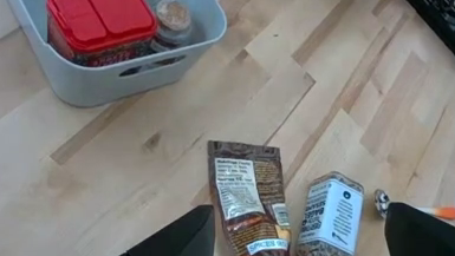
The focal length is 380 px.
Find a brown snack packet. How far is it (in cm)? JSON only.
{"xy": [245, 202], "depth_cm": 35.2}
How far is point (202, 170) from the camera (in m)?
0.36
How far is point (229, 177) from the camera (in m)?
0.36
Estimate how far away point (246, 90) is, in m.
0.41
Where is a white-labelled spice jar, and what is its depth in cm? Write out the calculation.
Pixel: (327, 229)
Endpoints: (300, 225), (357, 236)
Apparent span = sqrt((357 - 300)**2 + (236 - 225)**2) = 58 px
True span ~ 5.5 cm
Distance from the camera = focal length * true span / apparent span = 380 * 5.5 / 58 = 36.0 cm
